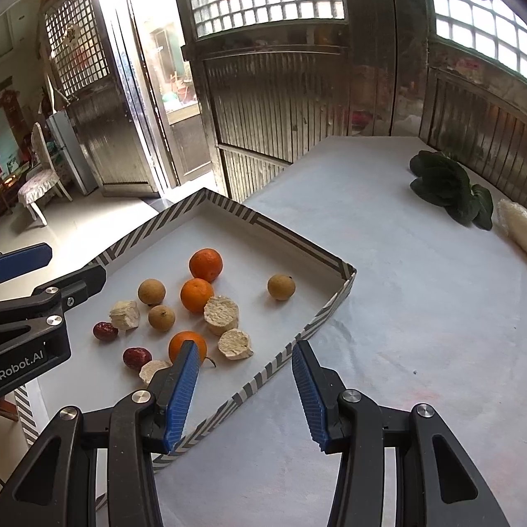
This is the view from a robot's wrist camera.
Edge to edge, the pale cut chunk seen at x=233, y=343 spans 1.0 inches.
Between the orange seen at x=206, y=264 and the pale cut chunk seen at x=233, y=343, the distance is 3.2 inches.
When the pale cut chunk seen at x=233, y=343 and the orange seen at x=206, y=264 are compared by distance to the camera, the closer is the pale cut chunk.
